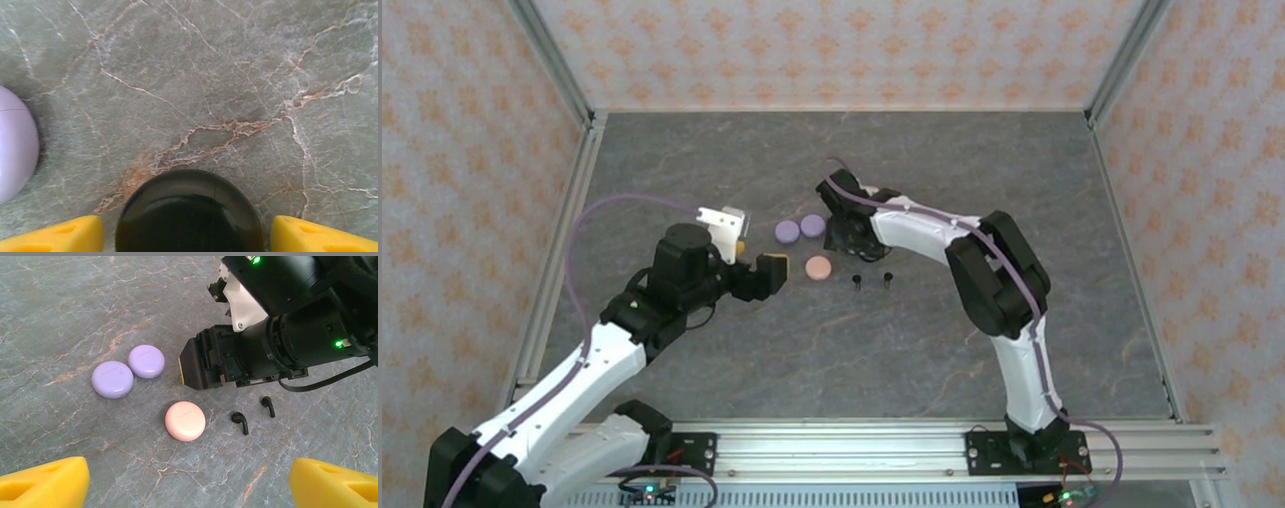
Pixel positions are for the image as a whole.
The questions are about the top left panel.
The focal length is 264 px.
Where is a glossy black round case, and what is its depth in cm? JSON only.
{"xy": [190, 231], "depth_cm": 7.8}
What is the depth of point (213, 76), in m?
0.096
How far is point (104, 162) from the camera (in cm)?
10.3
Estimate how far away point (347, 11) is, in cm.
8.9
